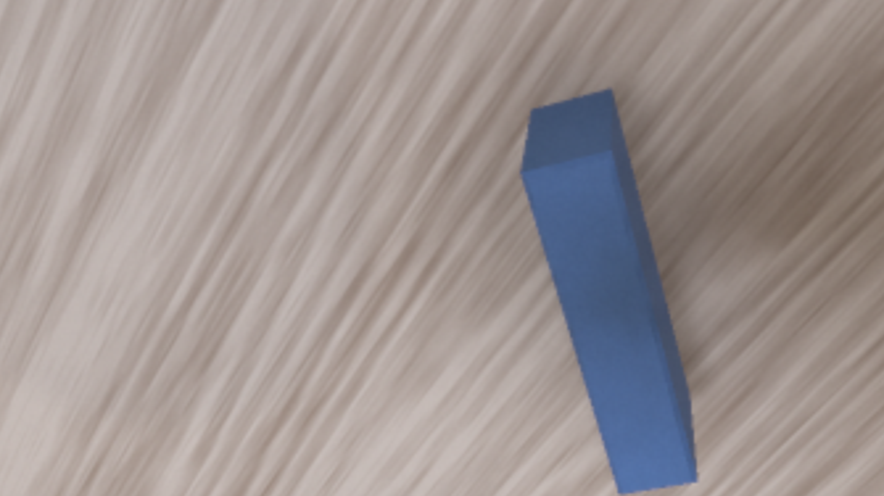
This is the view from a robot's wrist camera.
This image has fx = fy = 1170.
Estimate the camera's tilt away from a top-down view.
28°
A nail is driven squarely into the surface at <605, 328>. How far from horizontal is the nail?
90°
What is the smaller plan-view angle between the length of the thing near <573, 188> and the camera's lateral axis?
72°
